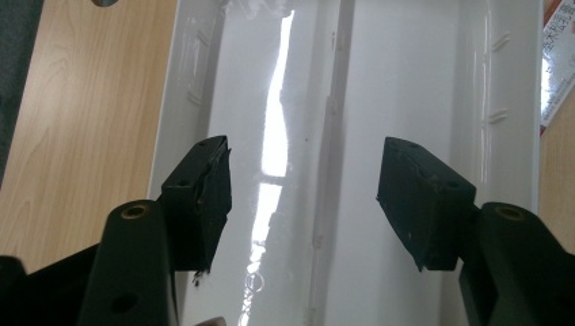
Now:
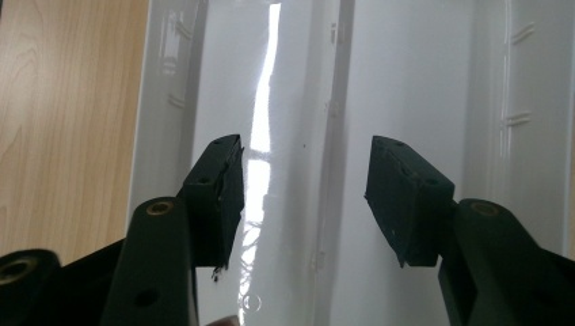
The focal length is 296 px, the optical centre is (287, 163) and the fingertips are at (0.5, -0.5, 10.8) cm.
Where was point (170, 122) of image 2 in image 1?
[188, 119]
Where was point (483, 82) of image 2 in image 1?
[467, 84]
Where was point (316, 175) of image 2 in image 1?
[314, 167]
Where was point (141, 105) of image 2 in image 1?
[164, 100]
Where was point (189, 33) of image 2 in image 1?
[207, 40]
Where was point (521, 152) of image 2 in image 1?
[500, 147]
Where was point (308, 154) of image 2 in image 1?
[310, 147]
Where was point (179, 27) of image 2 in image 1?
[200, 35]
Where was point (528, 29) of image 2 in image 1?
[504, 37]
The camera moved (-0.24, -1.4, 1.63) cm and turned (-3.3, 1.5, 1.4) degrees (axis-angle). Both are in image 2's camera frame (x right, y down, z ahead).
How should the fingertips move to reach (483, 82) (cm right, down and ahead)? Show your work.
Match in image 1: (467, 84)
Lens distortion: small
With the camera's turn undone = (467, 84) rotated by (3.3, -1.5, -1.4) degrees = (457, 62)
Shift in x = 457 − 483 = -26 px
Pixels from centre = 457 − 287 = 170 px
Depth = (focal length × move right − pixels from centre × move ahead) ÷ shift = (296 × (-0.24) − 170 × 1.63) ÷ (-26) = (-71.04 − 277.1) ÷ (-26) = -348.14 ÷ (-26) = 13.4 cm
Right of the camera = (x − centre x) × depth ÷ focal length = (483 − 287) × 13.4 ÷ 296 = 8.9 cm
Down from the camera = (y − centre y) × depth ÷ focal length = (82 − 163) × 13.4 ÷ 296 = -3.7 cm
From the fingertips = (right, down, depth) − fingertips = (8.9, -3.7, 13.4) − (0.5, -0.5, 10.8) = (8.4, -3.2, 2.6) cm
Between the fingers? no
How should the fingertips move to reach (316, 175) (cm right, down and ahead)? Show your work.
Match in image 1: (314, 167)
Lens distortion: small
With the camera's turn undone = (314, 167) rotated by (3.3, -1.5, -1.4) degrees = (306, 149)
Shift in y = 149 − 175 = -26 px
Pixels from centre = 149 − 163 = -14 px
Depth = (focal length × move down − pixels from centre × move ahead) ÷ shift = (296 × (-1.4) − (-14) × 1.63) ÷ (-26) = (-414.4 − (-22.82)) ÷ (-26) = -391.58 ÷ (-26) = 15.1 cm
Right of the camera = (x − centre x) × depth ÷ focal length = (316 − 287) × 15.1 ÷ 296 = 1.5 cm
Down from the camera = (y − centre y) × depth ÷ focal length = (175 − 163) × 15.1 ÷ 296 = 0.6 cm
From the fingertips = (right, down, depth) − fingertips = (1.5, 0.6, 15.1) − (0.5, -0.5, 10.8) = (1.0, 1.1, 4.3) cm
Between the fingers? no
